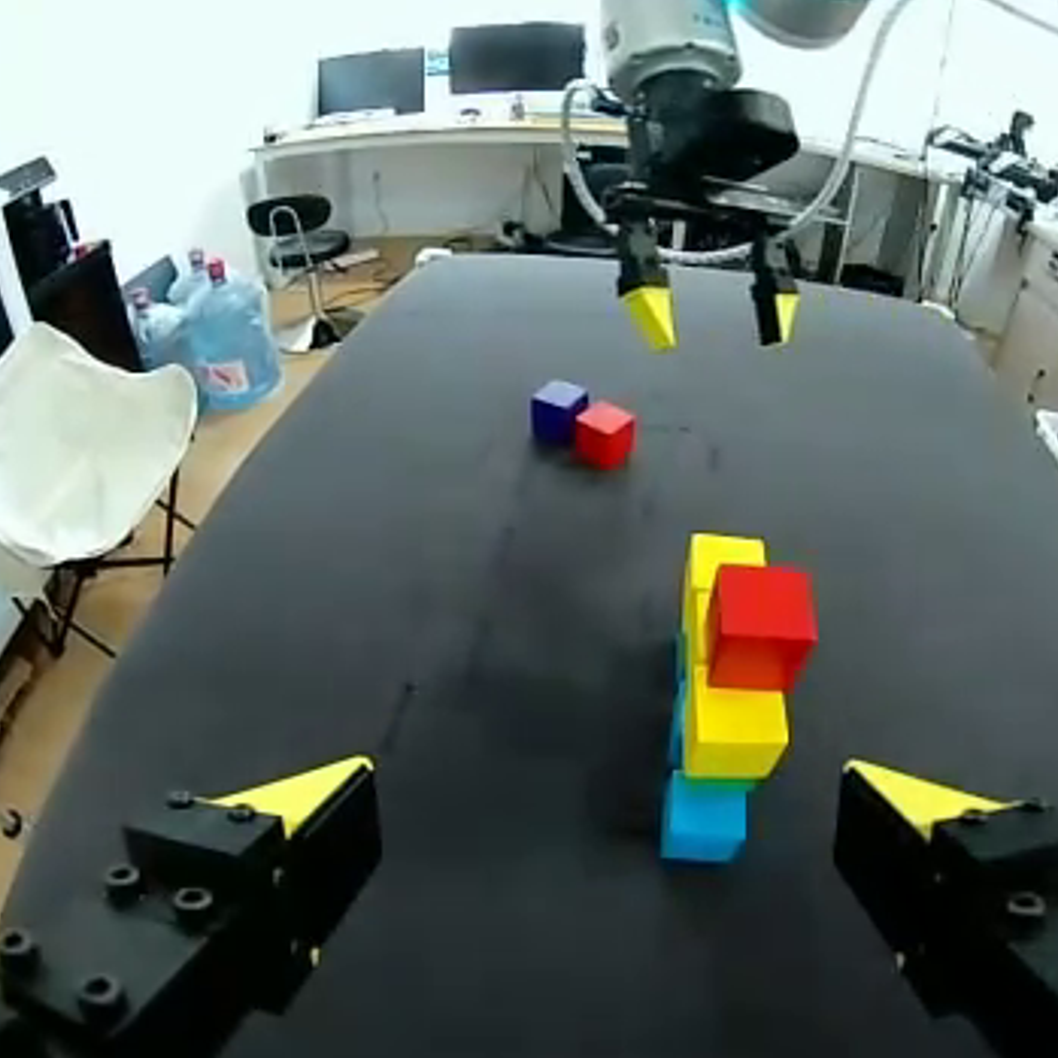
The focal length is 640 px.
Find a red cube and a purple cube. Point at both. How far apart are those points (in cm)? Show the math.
Red cube: at (762, 601), depth ≈ 20.2 cm
Purple cube: at (559, 401), depth ≈ 44.0 cm
Gap in the image plane ≈ 14.3 cm
Depth gap = 44.0 - 20.2 = 23.8 cm
Distance = sqrt(gap in the image plane^2 + depth gap^2) = sqrt(14.3^2 + 23.8^2) = 27.8 cm
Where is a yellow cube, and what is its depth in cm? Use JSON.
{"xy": [735, 729], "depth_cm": 19.8}
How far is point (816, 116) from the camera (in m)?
2.336
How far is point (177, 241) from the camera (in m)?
1.907
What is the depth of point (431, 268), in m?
0.719
